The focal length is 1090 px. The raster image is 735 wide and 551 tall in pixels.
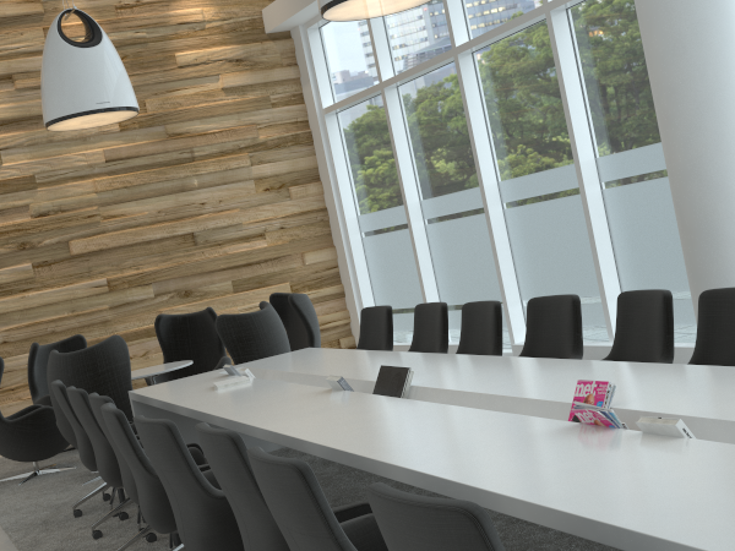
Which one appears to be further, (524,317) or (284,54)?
(284,54)

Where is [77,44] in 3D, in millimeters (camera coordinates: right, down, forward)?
(-2607, -2078, 9742)

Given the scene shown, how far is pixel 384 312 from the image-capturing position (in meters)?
8.47

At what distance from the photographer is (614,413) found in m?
3.64

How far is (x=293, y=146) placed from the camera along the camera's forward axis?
13.8 m

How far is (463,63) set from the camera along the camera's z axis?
10.9 meters

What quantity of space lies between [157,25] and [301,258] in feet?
11.1

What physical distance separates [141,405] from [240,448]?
4.65m

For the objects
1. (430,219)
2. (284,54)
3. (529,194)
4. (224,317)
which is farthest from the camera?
(284,54)

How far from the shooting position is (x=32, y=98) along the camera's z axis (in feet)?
41.5

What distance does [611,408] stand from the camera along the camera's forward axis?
13.2 feet

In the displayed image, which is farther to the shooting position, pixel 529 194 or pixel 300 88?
pixel 300 88

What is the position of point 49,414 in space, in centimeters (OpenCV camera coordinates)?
(-276, 121, 938)

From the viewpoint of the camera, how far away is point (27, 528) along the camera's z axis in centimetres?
753

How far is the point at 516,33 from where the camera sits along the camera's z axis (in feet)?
33.4

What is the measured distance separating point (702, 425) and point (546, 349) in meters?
2.87

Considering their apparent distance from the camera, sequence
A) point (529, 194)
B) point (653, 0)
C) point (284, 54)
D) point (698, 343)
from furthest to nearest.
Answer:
point (284, 54), point (529, 194), point (653, 0), point (698, 343)

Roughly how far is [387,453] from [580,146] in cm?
603

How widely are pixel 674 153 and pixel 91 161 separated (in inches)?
305

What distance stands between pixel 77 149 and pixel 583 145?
6.28 metres

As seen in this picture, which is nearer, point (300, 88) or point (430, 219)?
point (430, 219)

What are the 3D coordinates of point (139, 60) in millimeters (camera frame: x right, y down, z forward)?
(-2765, -2601, 13109)

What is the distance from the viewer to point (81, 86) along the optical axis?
31.7 feet
